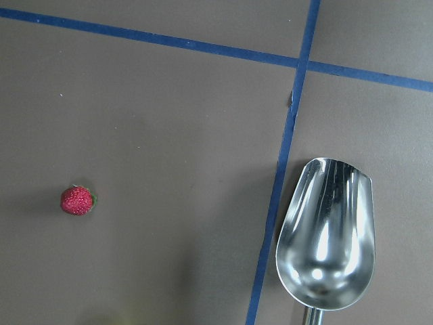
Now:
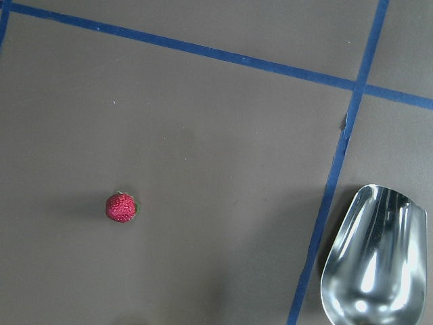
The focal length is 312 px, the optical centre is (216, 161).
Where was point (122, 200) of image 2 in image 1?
[76, 192]
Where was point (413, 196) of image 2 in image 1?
[359, 165]
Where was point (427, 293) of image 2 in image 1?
[377, 255]
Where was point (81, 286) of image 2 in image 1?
[46, 283]
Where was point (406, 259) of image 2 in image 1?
[355, 226]
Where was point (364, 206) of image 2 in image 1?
[313, 179]
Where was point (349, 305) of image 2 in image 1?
[306, 274]
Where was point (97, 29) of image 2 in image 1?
[37, 21]
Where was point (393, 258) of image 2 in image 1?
[343, 226]
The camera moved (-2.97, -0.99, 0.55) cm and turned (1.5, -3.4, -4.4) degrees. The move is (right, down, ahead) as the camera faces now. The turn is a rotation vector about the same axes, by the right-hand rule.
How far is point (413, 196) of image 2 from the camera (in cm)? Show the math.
Match in image 1: (359, 165)
Lens distortion: small
Corrected for the turn = (359, 165) rotated by (-1.5, 3.4, 4.4) degrees = (381, 185)
Disparity in x = 381 - 413 = -32 px
Pixels from centre = 381 - 216 = 165 px
Depth = (focal length · move right - pixels from centre · move ahead) / disparity = (312 · (-2.97) - 165 · 0.55) / (-32) = (-926.64 - 90.75) / (-32) = -1017.39 / (-32) = 31.8 cm
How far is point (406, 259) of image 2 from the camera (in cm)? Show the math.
Match in image 1: (355, 226)
Lens distortion: small
Corrected for the turn = (355, 226) rotated by (-1.5, 3.4, 4.4) degrees = (373, 248)
Disparity in x = 373 - 406 = -33 px
Pixels from centre = 373 - 216 = 157 px
Depth = (focal length · move right - pixels from centre · move ahead) / disparity = (312 · (-2.97) - 157 · 0.55) / (-33) = (-926.64 - 86.35) / (-33) = -1012.99 / (-33) = 30.7 cm
